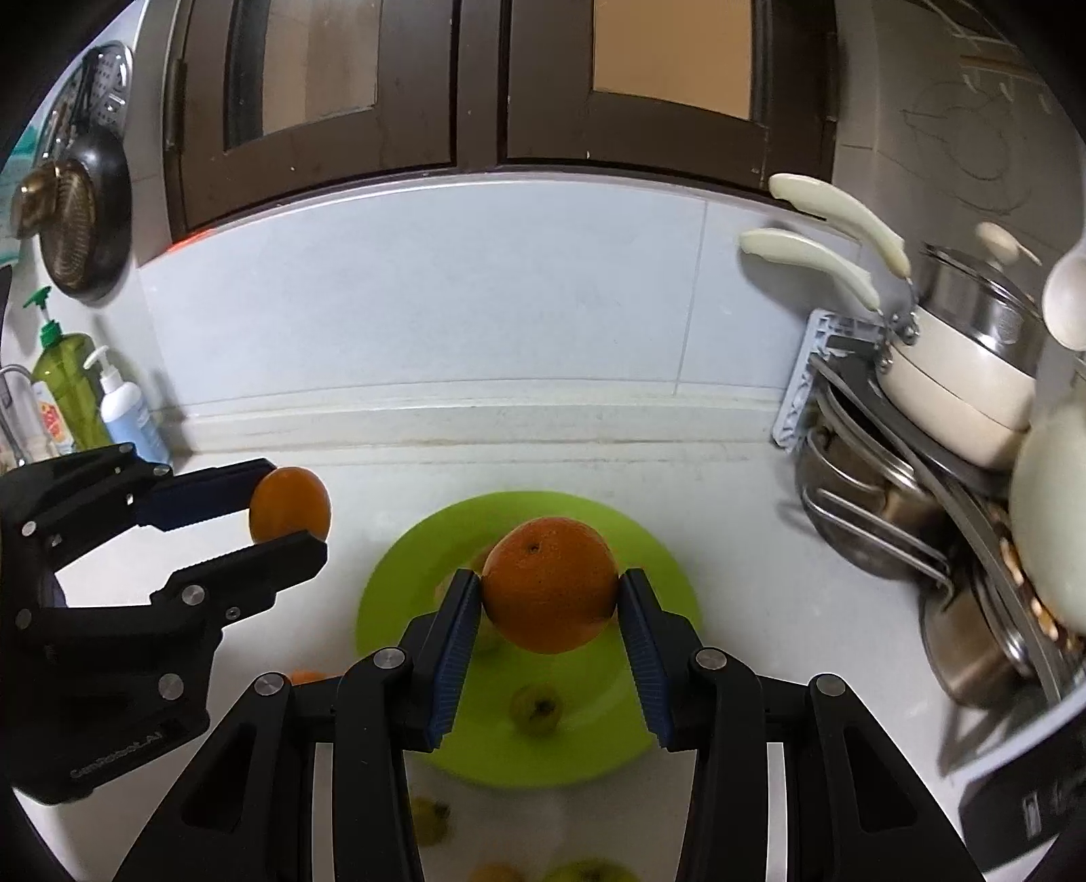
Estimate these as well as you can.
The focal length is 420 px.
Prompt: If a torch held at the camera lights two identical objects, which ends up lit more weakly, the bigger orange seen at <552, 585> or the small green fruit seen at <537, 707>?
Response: the small green fruit

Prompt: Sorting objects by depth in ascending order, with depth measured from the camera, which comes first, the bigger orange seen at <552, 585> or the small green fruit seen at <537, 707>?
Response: the bigger orange

